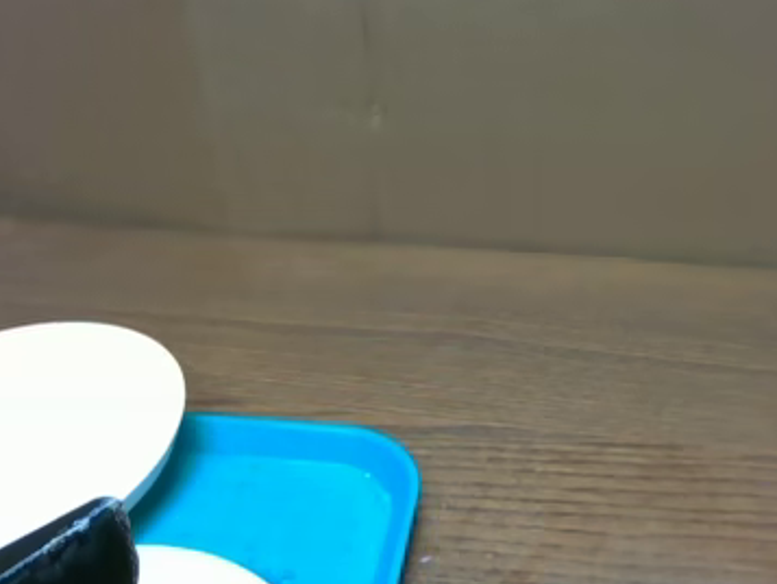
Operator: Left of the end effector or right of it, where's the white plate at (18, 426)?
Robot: Left.
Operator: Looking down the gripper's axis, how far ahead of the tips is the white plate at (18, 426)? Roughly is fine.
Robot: 9 inches.
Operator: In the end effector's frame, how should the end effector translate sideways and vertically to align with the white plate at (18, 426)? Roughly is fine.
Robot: Left by 10 inches / down by 6 inches.
